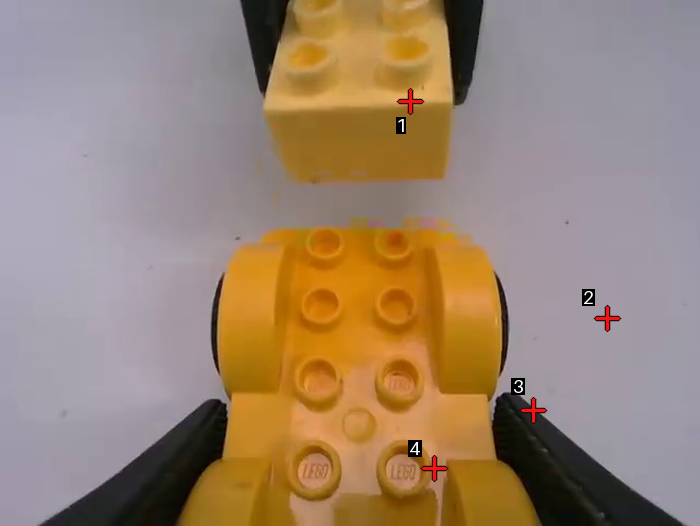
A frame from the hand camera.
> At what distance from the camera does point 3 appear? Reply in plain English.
The depth of point 3 is 8.1 centimetres.
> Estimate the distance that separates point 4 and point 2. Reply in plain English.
The real-world distance between point 4 and point 2 is approximately 7.2 centimetres.
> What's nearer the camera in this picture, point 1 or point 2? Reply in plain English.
Of point 1 and point 2, the shallower in depth is point 1.
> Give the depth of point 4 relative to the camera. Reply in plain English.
The range from the camera to point 4 is 7.5 centimetres.
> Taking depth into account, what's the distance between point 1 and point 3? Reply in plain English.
Measured in 3D, the distance from point 1 to point 3 is 6.1 centimetres.
